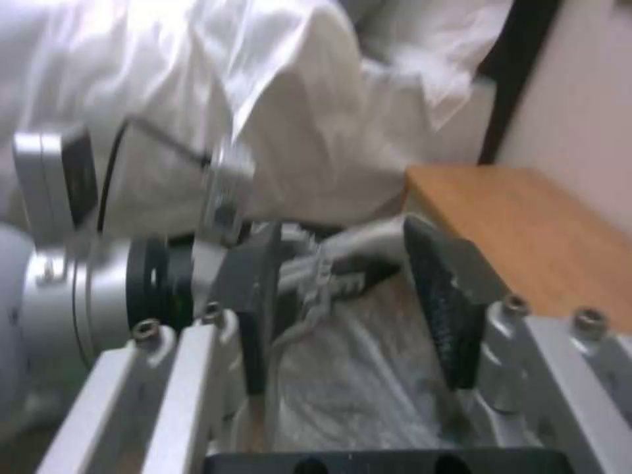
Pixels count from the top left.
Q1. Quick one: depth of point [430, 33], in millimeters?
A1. 599 mm

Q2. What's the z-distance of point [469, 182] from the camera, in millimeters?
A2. 548 mm

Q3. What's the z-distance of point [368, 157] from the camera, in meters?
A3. 0.583 m

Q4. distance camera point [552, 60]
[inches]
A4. 24.3 in

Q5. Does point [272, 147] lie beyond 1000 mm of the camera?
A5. nope

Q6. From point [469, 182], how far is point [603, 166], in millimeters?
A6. 237 mm

